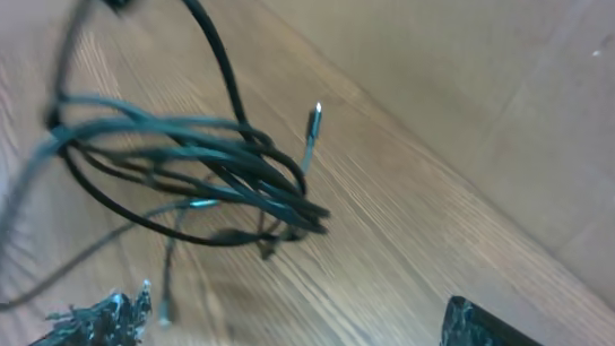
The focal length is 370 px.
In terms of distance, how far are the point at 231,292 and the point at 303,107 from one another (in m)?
0.337

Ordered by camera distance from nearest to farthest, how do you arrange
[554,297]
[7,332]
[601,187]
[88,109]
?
[7,332] → [601,187] → [554,297] → [88,109]

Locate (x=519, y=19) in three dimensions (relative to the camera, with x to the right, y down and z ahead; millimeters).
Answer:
(226, -163, 398)

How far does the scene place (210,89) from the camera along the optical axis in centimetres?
64.2

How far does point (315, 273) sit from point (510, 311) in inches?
8.54

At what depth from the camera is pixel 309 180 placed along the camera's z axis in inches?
20.22

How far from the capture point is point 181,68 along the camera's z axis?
0.681 m

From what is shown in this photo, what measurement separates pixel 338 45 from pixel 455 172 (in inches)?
12.50

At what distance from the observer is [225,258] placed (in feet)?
1.389

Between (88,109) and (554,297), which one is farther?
(88,109)

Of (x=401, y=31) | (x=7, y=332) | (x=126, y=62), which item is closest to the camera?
(x=7, y=332)

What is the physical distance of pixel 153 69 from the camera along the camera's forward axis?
0.674 m

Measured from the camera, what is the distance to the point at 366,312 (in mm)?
393

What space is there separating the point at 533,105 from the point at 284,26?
55.3 cm

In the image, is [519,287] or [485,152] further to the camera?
[485,152]

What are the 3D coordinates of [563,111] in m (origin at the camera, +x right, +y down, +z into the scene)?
(0.268, -0.064, 0.391)

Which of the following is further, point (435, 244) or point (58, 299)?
point (435, 244)

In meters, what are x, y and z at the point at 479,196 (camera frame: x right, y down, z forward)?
(0.239, 0.032, 0.514)

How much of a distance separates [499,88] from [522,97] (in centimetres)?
3.0

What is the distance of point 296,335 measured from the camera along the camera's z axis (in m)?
0.371

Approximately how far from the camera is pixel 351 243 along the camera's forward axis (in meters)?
0.450

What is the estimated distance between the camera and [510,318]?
39.9cm

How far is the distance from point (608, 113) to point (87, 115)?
682 mm
